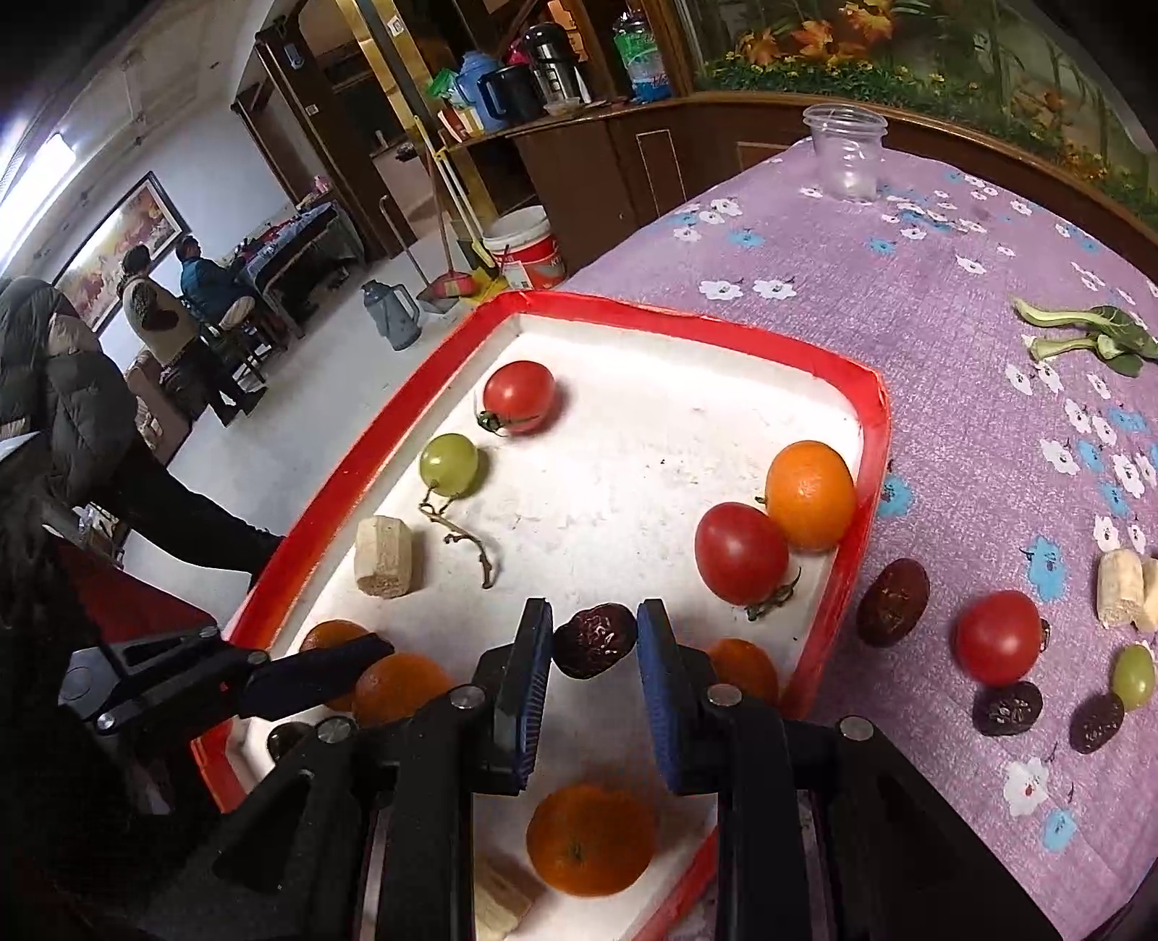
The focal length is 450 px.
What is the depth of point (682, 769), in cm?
6.5
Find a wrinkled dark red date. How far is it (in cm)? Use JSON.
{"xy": [596, 641], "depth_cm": 12.1}
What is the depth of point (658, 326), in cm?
19.5
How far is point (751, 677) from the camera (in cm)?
10.5
